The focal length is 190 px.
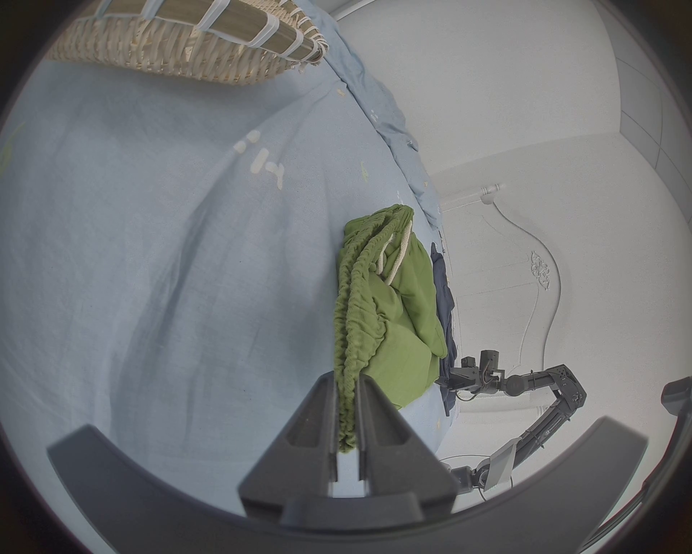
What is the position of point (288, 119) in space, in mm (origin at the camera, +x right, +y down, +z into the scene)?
(-60, -164, 155)

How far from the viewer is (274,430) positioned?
0.303 feet

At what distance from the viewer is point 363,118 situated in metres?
0.401

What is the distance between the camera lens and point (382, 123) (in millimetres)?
468

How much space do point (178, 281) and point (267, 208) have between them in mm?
77

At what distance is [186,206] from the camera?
3.04 inches

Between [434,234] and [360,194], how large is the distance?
0.832 meters

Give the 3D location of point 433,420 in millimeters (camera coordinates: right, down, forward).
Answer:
(229, 372, 385)

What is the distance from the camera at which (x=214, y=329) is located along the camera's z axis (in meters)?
0.083

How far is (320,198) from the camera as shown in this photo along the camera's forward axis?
0.586 feet

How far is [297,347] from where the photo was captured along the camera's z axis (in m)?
0.125

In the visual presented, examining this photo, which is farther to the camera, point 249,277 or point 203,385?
point 249,277

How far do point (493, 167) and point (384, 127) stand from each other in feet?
4.633

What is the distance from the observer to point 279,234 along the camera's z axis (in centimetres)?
13.0

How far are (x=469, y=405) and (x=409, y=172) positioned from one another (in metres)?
1.074

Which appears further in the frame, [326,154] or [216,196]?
[326,154]

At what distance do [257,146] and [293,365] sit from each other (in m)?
0.165

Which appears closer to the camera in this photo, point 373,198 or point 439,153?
point 373,198

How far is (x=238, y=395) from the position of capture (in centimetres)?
8.3

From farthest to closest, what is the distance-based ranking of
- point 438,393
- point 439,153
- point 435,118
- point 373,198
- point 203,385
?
point 439,153 > point 435,118 > point 438,393 > point 373,198 > point 203,385

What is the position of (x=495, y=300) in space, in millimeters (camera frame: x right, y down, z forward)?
(792, 122, 821)

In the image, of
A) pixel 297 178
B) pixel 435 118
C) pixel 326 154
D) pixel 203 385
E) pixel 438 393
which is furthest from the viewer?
pixel 435 118

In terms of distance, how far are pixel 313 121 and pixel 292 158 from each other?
10.2 cm
